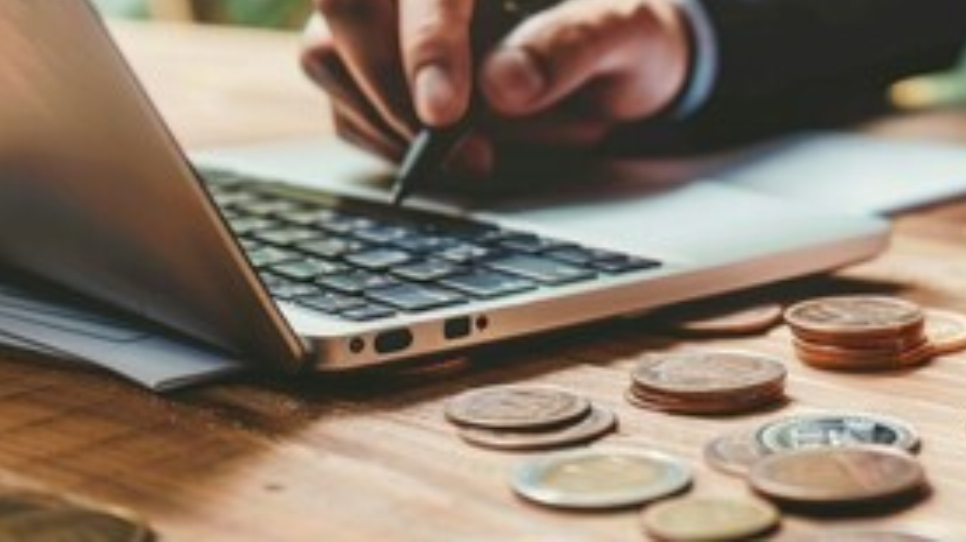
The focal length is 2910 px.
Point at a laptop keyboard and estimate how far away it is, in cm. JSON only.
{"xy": [393, 253], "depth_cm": 83.2}
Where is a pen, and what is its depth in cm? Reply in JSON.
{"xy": [502, 15], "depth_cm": 98.4}
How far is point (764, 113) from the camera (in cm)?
119.7
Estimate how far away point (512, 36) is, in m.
0.971
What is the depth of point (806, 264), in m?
0.863
